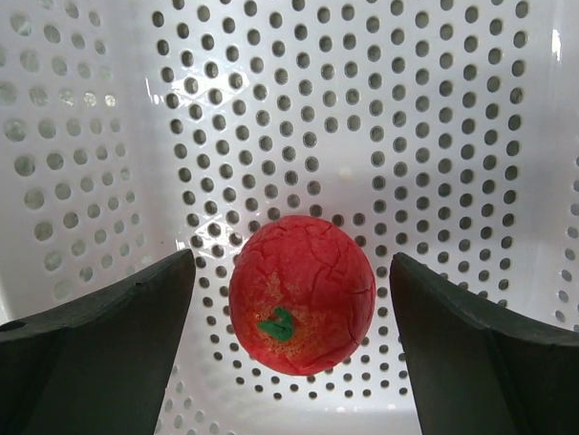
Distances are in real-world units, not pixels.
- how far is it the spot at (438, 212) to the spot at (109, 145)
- approximately 16.0 centimetres
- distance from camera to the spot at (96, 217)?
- approximately 16.5 centimetres
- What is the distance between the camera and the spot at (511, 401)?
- approximately 6.1 centimetres
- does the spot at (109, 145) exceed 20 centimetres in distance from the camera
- no
